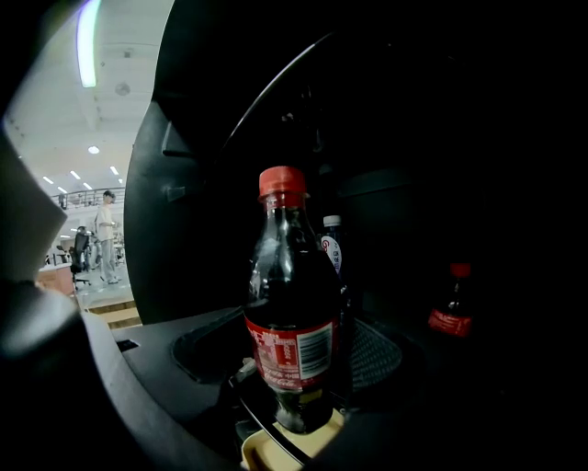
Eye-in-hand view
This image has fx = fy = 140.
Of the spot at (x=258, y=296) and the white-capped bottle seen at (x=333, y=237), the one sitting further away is the white-capped bottle seen at (x=333, y=237).
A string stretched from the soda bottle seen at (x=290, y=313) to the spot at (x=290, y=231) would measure 3.8cm.
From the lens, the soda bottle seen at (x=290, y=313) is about 5.7cm away.
